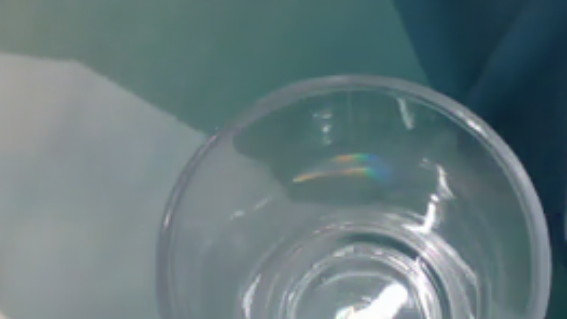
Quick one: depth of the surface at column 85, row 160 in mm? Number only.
349
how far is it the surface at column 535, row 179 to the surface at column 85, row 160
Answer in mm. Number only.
165
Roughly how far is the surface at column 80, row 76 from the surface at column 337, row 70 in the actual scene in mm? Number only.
85
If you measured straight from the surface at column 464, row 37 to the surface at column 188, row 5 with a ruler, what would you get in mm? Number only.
94
